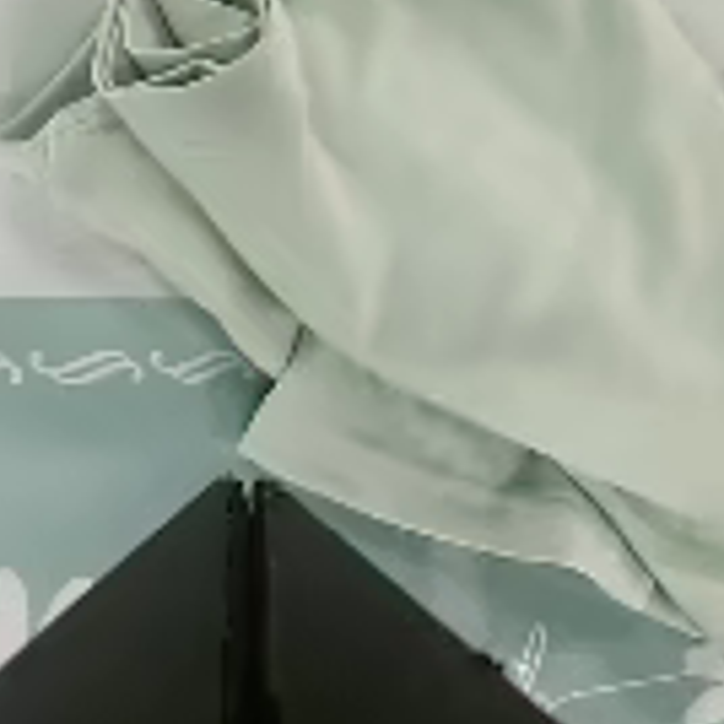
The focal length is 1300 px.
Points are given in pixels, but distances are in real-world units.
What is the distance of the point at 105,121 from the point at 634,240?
19.4 cm

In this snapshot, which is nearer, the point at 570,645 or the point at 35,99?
the point at 35,99

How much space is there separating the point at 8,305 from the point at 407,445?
0.133 meters

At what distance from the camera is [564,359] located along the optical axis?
1.418 ft

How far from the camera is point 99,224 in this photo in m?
0.339

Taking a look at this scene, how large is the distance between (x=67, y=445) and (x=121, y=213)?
0.208 feet

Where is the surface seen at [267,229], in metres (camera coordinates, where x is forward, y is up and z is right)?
(0.366, 0.038, -0.027)

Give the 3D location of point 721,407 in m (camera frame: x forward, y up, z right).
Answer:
(0.474, -0.016, 0.128)

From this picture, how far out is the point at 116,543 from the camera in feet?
1.143

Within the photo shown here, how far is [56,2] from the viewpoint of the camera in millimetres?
327

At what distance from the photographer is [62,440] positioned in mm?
337

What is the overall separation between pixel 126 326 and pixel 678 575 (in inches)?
9.03

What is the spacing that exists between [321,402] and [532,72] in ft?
0.419

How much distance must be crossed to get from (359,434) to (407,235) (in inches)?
2.44

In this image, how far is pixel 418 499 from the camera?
403mm

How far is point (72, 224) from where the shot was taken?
335 mm

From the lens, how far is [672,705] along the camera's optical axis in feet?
1.549

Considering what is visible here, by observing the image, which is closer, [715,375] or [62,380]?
[62,380]

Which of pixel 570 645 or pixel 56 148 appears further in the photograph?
pixel 570 645

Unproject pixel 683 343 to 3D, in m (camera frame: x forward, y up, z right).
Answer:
(0.461, 0.007, 0.112)

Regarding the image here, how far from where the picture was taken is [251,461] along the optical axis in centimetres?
37.0
